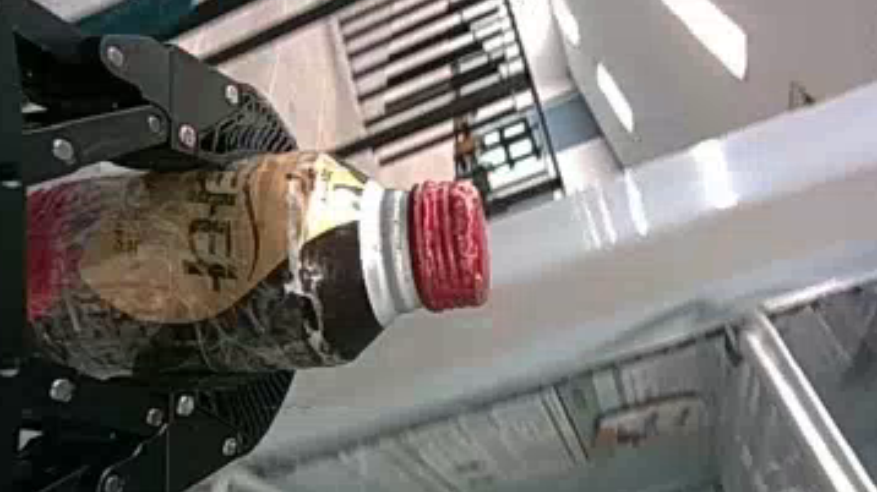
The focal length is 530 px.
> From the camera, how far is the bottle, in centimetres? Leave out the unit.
12.9
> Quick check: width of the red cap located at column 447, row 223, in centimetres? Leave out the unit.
1.8
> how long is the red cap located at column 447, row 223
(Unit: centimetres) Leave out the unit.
3.1
